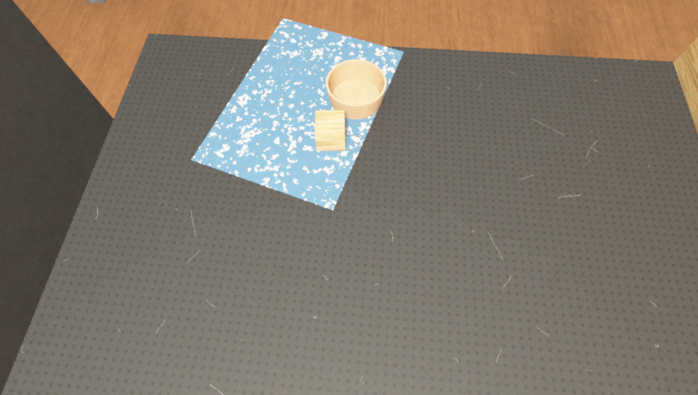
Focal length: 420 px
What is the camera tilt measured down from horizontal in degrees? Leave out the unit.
64
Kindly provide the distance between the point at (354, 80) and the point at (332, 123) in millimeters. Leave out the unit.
111
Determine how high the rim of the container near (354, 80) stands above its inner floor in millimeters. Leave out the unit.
31
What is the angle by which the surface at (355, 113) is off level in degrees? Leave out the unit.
82
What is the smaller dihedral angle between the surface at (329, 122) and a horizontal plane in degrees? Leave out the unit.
0
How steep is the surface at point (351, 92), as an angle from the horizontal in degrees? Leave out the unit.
0
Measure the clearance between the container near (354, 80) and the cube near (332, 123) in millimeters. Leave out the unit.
11
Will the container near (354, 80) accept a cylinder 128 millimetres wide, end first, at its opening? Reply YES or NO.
NO
